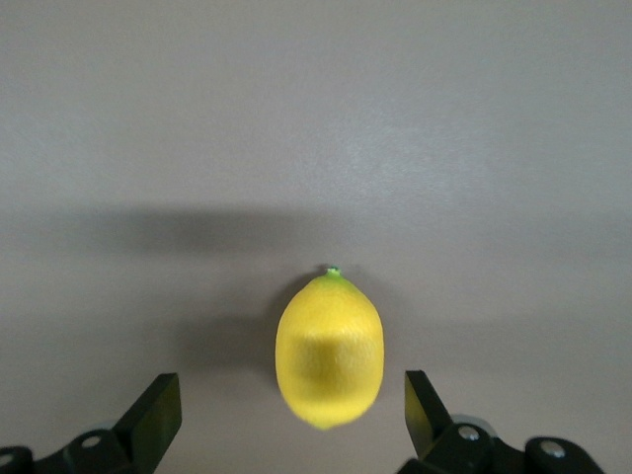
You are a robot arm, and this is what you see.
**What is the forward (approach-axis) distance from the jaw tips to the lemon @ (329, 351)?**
3.5 cm.

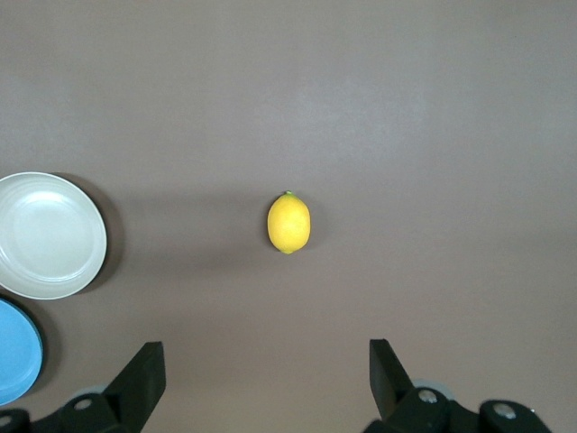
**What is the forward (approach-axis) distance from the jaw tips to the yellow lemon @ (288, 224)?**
33.4 cm.

